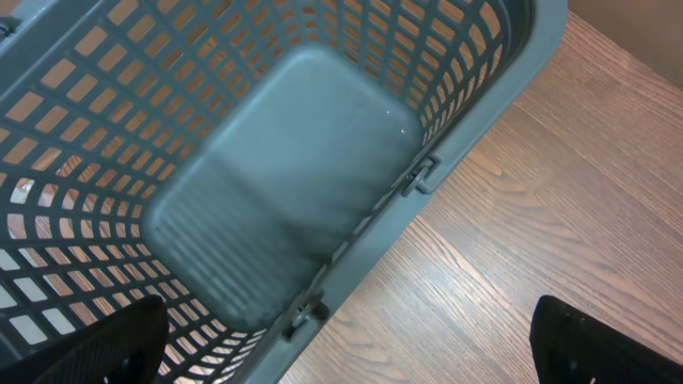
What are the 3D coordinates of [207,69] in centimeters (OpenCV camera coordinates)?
(-15.3, -14.0, 38.9)

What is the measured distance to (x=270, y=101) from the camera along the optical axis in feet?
1.58

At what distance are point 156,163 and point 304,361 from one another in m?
0.31

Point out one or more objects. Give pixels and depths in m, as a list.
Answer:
- basket (267,192): 0.465 m

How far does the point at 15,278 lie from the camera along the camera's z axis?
0.872ft

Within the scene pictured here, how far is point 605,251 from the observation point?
44.4cm

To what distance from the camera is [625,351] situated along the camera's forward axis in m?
0.06

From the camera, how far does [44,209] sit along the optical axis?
32.4 centimetres

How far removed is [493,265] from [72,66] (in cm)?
49.5

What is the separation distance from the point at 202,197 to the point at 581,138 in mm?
524

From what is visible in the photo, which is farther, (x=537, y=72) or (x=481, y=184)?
(x=481, y=184)

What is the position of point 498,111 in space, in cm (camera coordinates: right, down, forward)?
(8.9, -4.7, 19.9)

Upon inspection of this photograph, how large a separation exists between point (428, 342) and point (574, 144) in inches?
13.10

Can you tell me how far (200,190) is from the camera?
46.9cm

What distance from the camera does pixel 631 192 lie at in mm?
454

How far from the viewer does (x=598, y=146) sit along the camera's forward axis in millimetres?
468

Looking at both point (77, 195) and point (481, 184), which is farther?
point (481, 184)

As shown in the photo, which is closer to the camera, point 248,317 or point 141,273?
point 141,273
